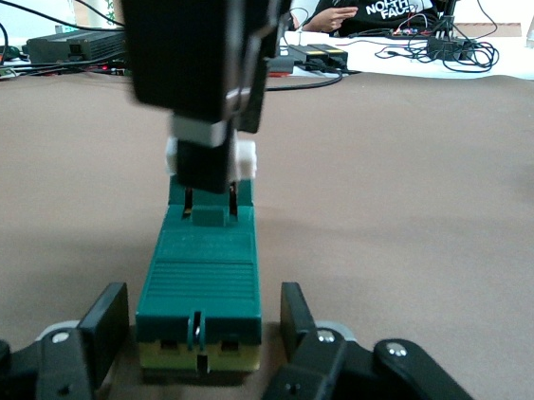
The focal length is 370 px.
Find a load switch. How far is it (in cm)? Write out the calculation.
Pixel: (203, 278)
Edge pixels: (146, 278), (259, 279)
Apparent span = √((259 - 146)² + (279 - 278)²) = 113 px
True span ≈ 4.3 cm
Distance from the camera = focal length · true span / apparent span = 370 · 4.3 / 113 = 14.1 cm
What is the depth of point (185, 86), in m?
0.113
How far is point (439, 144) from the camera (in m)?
0.339
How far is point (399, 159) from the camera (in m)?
0.309
